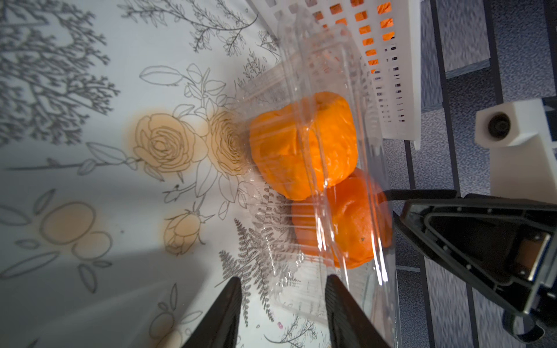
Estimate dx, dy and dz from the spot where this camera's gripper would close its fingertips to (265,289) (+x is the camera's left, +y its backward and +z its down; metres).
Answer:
(0.012, -0.042, 0.026)

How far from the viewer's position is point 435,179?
511mm

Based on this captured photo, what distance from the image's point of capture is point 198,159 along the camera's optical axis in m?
0.10

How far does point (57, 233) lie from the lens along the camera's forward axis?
61 mm

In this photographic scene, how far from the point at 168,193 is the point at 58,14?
68 millimetres

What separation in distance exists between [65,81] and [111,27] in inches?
1.13

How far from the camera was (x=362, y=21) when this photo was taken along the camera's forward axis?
0.14 m

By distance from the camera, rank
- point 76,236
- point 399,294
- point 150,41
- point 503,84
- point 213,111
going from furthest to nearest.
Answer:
point 399,294 → point 503,84 → point 213,111 → point 150,41 → point 76,236

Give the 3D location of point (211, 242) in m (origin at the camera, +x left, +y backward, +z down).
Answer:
(0.038, -0.106, 0.035)

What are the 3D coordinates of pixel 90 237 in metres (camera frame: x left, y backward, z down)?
(0.065, -0.067, 0.021)

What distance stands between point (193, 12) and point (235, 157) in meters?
0.08

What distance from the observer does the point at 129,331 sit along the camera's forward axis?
7.3 centimetres

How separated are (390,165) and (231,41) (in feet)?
1.83

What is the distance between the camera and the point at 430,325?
1.773ft

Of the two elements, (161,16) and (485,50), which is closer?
(161,16)

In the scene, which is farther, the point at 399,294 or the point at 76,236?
the point at 399,294

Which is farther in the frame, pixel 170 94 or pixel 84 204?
pixel 170 94

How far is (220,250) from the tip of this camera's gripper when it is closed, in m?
0.04

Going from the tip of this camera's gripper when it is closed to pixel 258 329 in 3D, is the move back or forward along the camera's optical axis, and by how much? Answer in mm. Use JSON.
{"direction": "forward", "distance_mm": 32}

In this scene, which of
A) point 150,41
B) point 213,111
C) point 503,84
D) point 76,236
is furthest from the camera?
point 503,84

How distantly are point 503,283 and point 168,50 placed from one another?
0.23m

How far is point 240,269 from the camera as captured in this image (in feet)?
0.39

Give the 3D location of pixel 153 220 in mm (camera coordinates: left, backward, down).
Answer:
(55, -83, 19)

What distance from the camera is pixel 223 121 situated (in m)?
0.12

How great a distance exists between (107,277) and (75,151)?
4.3cm

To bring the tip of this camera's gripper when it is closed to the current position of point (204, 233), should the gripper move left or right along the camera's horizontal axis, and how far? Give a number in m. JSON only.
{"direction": "left", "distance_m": 0.041}

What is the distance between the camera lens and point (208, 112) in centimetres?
11.3
